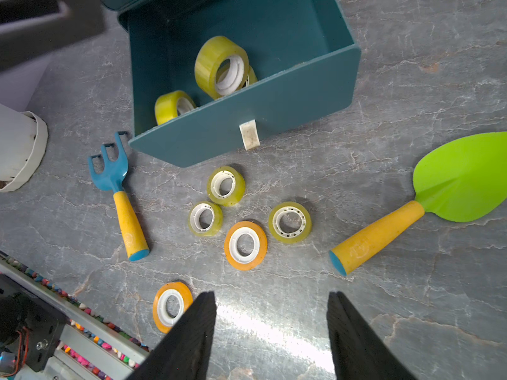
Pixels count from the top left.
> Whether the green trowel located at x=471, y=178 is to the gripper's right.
yes
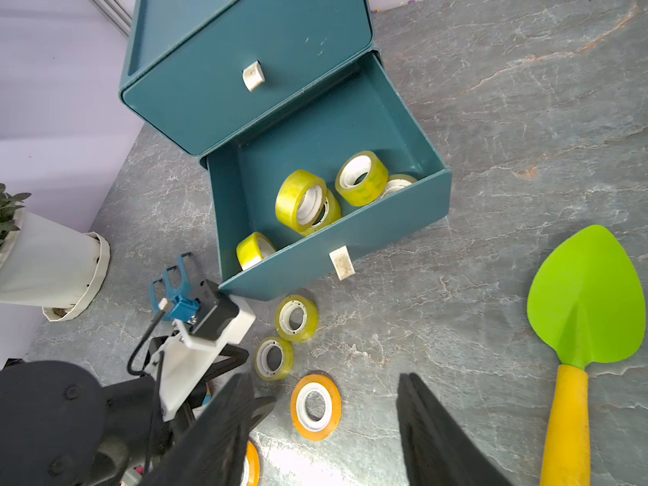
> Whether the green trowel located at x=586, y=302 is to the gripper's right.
yes
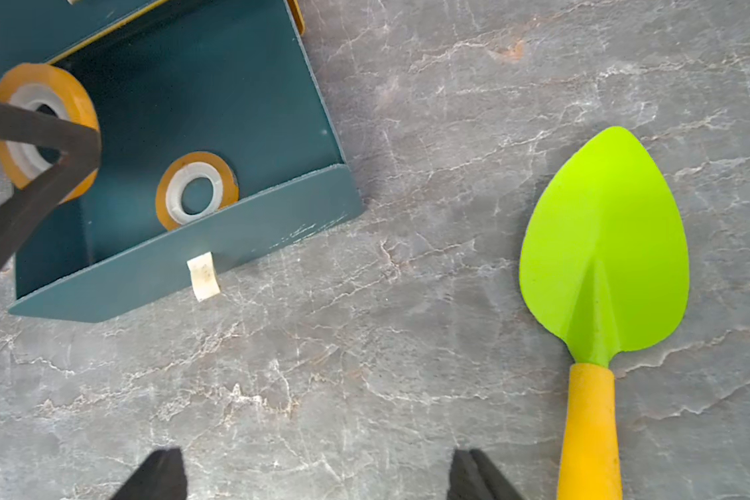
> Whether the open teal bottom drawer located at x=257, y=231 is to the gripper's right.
no
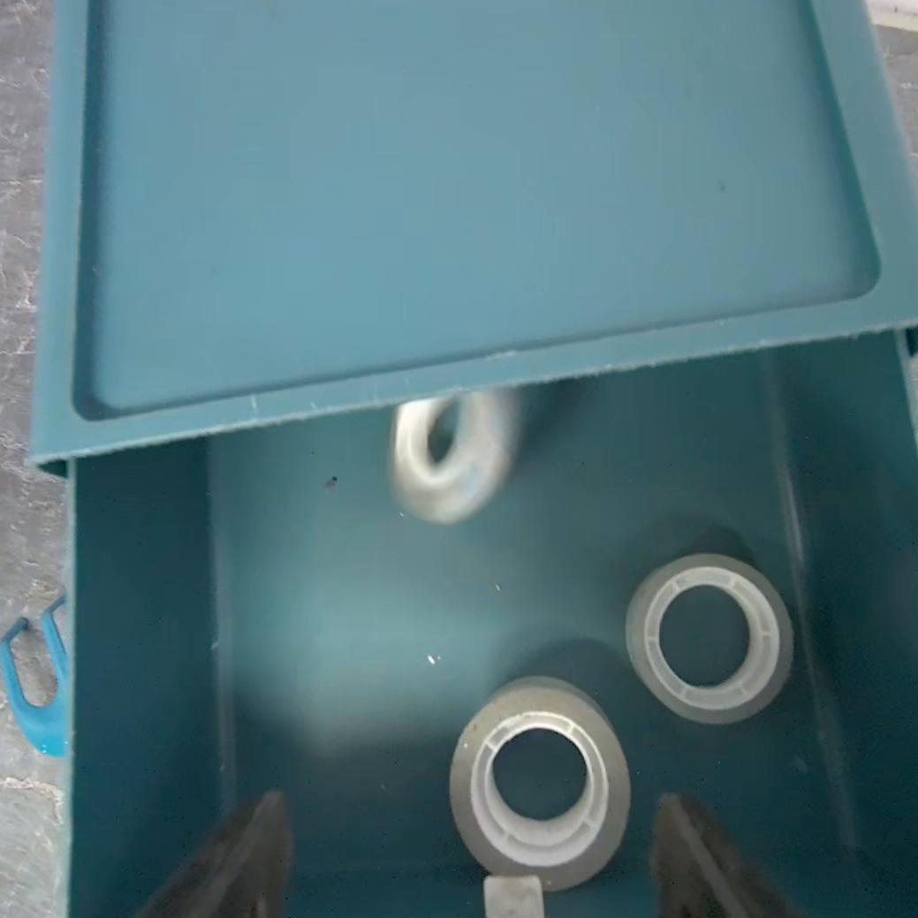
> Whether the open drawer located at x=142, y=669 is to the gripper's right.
no
